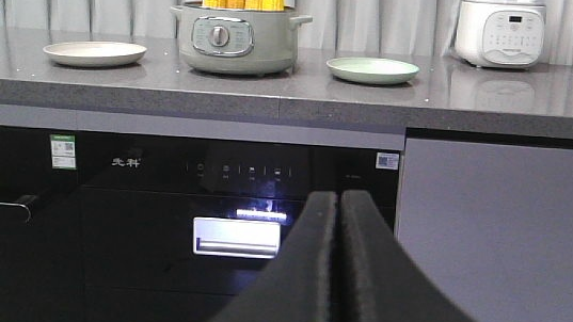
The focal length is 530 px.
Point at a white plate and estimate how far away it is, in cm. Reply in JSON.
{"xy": [403, 71], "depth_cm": 107.4}
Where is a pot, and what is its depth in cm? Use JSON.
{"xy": [228, 41], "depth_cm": 101.4}
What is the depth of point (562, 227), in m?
0.980
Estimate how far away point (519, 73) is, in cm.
134.8
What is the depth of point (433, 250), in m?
1.004
